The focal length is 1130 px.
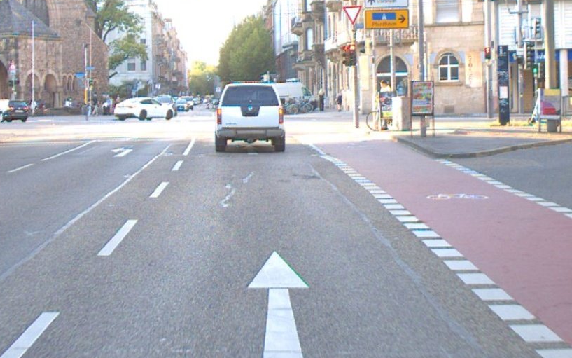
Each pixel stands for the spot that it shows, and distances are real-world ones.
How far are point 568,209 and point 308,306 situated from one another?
6915mm

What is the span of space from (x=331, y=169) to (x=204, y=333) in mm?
14136

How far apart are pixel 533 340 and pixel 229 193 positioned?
33.2ft

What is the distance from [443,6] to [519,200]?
60465mm

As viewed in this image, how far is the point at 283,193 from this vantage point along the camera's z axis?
1650cm

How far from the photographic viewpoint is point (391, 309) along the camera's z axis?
25.9 feet

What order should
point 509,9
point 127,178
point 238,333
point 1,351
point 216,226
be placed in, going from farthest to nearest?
point 509,9 > point 127,178 > point 216,226 > point 238,333 > point 1,351

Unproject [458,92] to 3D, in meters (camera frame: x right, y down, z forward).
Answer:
(11.35, -5.44, 73.76)

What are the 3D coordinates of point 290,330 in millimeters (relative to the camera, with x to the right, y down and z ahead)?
(28, 905, 7230)

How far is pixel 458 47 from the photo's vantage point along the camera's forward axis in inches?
2893

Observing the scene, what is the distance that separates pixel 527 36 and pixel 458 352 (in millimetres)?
67628

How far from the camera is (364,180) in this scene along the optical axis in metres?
18.3

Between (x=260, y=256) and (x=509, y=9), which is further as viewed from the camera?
(x=509, y=9)

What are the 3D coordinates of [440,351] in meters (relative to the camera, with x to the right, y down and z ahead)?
(0.92, 0.96, 6.73)

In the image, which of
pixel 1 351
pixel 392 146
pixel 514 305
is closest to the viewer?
pixel 1 351

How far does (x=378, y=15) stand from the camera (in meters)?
37.7

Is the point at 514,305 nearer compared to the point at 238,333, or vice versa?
the point at 238,333

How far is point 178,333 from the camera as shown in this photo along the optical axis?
7.22 meters

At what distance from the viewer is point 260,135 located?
31.0m

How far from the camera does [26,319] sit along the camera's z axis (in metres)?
7.57

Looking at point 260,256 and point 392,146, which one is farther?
point 392,146

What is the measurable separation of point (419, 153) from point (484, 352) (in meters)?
18.8

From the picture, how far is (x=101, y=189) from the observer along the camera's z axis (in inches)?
709
